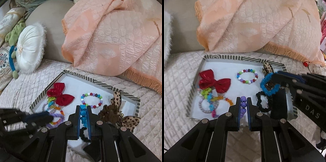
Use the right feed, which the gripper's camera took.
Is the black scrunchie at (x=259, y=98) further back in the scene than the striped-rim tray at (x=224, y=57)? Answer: no
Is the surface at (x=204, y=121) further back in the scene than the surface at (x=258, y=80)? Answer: no
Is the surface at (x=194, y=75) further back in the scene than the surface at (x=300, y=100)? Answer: yes
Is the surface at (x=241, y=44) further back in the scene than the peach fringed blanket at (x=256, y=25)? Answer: yes
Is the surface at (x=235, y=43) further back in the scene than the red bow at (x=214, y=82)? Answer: yes
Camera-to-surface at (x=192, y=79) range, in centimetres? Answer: roughly 23.4 centimetres
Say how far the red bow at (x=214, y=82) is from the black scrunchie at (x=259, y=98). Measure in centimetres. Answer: roughly 14.2 centimetres
